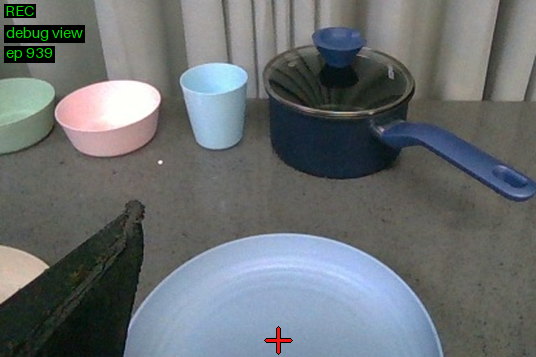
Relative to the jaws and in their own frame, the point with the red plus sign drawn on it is 3.3 centimetres left, 27.6 centimetres down and 17.5 centimetres forward.
